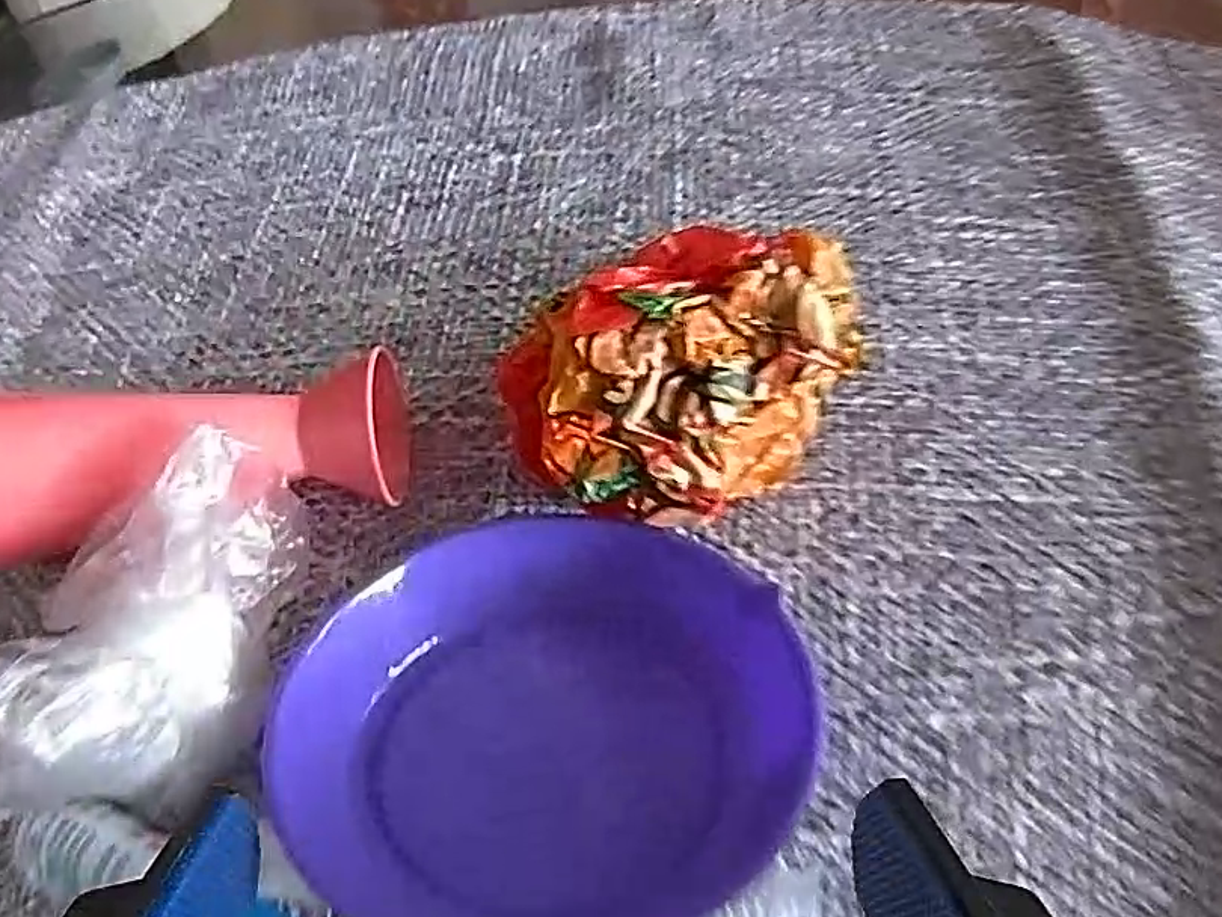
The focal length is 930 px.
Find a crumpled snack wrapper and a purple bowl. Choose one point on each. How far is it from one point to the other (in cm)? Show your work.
Crumpled snack wrapper: pixel (682, 368), depth ≈ 13.3 cm
Purple bowl: pixel (543, 741), depth ≈ 12.8 cm
Offset across the image ≈ 5.7 cm
Depth offset = 13.3 − 12.8 = 0.5 cm
Distance = √(offset across the image² + depth offset²) = √(5.7² + 0.5²) = 5.7 cm
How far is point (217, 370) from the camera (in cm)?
19.8
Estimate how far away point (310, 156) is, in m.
0.232
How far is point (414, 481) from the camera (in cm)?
17.4
